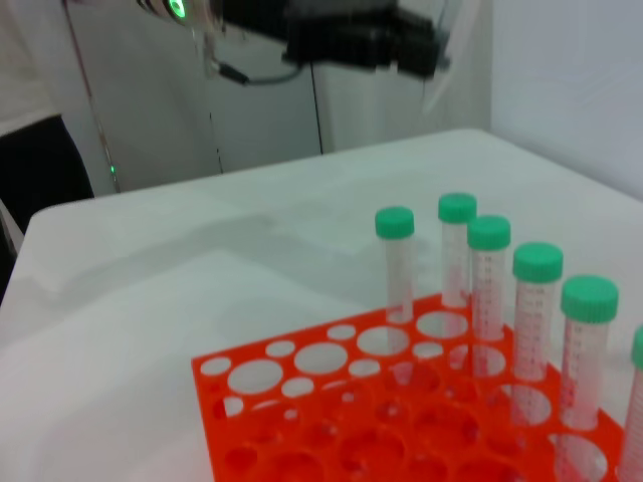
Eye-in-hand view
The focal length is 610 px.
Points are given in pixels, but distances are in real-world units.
Straight-line distance, the point at [281, 155] to the point at [199, 158]? About 0.29 m apart.
At which pixel can you see the rack, and how far away, in meters? [302, 401], 0.30 m
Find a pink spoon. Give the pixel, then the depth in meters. The camera can't see the pink spoon from here.
